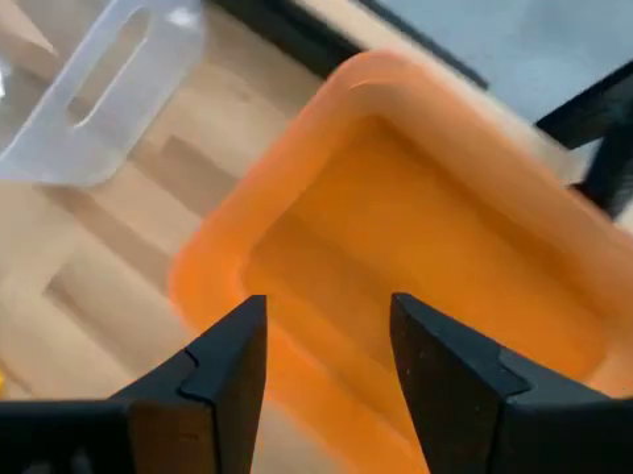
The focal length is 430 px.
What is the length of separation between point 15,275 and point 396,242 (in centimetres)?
21.2

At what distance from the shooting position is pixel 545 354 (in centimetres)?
22.0

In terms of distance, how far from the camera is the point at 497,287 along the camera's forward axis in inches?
8.72

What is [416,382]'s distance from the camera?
0.291 ft

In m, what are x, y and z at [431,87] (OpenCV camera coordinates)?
(0.043, -0.056, 0.162)

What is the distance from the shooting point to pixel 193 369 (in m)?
0.067

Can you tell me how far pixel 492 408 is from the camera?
0.062 m

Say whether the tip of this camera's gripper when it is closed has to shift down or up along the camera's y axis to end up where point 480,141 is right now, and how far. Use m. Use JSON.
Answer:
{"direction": "up", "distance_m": 0.055}

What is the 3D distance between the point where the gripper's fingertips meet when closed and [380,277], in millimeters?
118

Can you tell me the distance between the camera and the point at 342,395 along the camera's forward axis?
0.727 feet

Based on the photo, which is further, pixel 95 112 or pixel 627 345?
pixel 627 345

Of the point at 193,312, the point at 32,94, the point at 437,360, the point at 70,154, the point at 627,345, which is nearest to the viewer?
the point at 437,360

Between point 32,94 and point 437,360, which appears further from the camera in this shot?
point 32,94

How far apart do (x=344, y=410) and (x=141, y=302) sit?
4.81 inches

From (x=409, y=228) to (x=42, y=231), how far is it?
20.2 cm

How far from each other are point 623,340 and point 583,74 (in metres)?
1.094

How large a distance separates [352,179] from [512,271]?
0.093 m

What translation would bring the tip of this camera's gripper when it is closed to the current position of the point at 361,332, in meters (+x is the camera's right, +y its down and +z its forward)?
(0.019, 0.031, 0.114)

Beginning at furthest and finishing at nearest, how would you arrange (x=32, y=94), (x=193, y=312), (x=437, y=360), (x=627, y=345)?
1. (x=32, y=94)
2. (x=627, y=345)
3. (x=193, y=312)
4. (x=437, y=360)

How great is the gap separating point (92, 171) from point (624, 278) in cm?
25.3

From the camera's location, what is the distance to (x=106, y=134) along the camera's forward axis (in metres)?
0.206

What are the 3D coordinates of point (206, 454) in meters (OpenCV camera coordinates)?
(-0.015, 0.029, 0.056)

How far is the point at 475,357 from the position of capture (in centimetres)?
7.2

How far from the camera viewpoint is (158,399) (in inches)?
2.25

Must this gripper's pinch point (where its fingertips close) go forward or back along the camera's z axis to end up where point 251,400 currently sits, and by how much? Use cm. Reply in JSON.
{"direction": "back", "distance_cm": 2.6}

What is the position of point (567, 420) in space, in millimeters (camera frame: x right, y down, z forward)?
(27, 20, 48)

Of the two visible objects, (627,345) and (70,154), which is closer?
(70,154)
